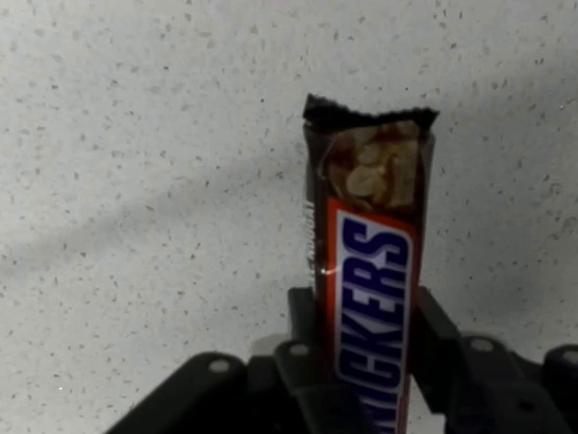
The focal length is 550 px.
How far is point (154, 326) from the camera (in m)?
0.276
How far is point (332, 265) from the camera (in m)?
0.139
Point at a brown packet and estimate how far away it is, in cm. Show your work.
Position in the image: (369, 149)
Endpoints: (309, 263), (418, 274)
Size in pixels = sqrt((418 - 309)^2 + (274 - 263)^2) = 110 px
Physical size ≈ 2.8 cm
Depth = focal length * physical size / size in pixels = 550 * 2.8 / 110 = 14.0 cm
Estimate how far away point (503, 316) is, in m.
0.290
